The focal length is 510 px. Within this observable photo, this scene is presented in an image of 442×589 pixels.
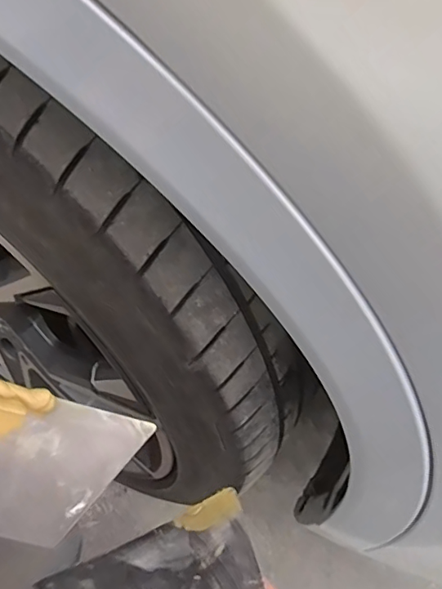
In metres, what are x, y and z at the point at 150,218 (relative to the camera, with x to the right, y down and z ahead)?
(-0.041, -0.041, 0.300)

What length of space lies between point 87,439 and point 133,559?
56 mm

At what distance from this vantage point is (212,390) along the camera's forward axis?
34.4 cm

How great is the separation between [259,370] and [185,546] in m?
0.18

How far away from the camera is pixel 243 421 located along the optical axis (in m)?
0.37

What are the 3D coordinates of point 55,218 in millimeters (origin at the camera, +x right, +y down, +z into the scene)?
(-93, -41, 288)

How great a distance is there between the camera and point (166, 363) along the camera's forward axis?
1.102ft

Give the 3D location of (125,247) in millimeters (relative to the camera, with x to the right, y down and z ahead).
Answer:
(-54, -25, 293)

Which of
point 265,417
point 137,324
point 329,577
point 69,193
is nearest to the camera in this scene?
point 69,193

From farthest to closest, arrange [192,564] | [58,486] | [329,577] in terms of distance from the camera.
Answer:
[329,577] → [58,486] → [192,564]

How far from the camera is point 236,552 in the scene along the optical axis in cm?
18.8

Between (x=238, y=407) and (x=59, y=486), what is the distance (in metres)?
0.17

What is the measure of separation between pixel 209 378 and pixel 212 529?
0.499 ft

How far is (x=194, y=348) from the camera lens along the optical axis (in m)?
0.32

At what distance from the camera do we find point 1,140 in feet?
0.91

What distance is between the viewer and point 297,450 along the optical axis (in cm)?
83.0

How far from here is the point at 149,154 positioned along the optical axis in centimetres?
21.0

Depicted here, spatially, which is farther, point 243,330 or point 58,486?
point 243,330

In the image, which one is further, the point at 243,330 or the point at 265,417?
the point at 265,417

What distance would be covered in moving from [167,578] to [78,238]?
0.18 metres

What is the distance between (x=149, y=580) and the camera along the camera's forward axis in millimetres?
208

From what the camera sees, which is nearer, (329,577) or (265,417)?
(265,417)

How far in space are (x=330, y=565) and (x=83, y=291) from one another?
624mm
